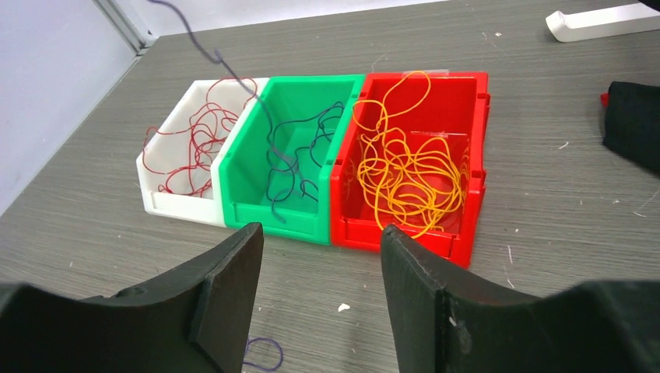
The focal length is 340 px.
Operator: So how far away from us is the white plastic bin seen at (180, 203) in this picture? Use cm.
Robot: 38.0
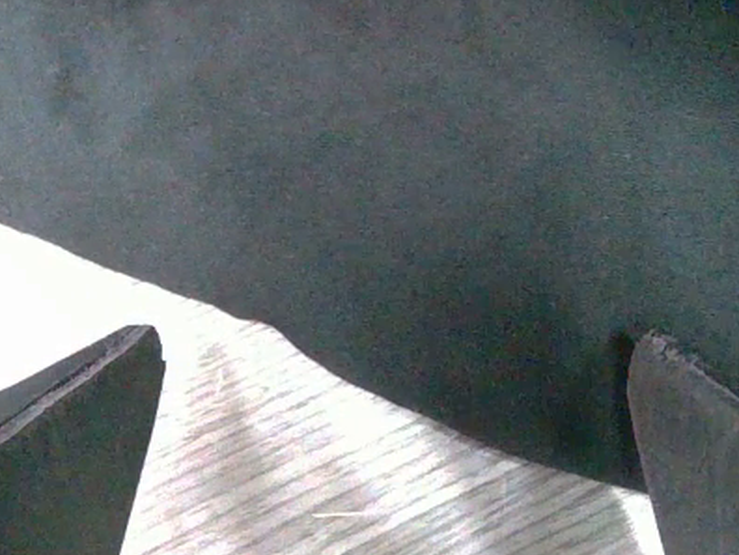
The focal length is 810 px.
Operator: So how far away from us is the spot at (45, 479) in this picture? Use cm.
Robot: 10.6
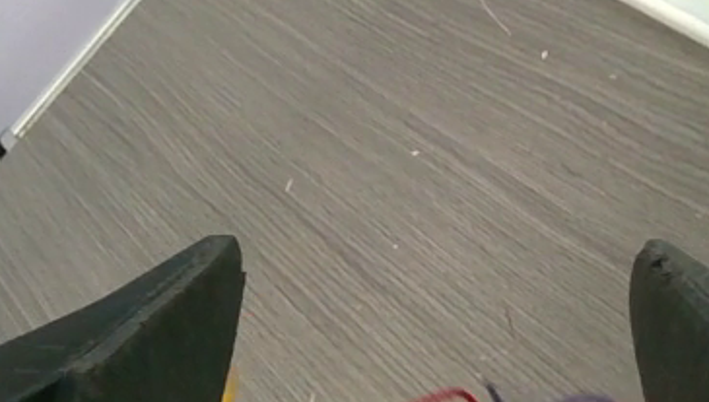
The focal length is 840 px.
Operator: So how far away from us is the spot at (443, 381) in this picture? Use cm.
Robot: 32.6
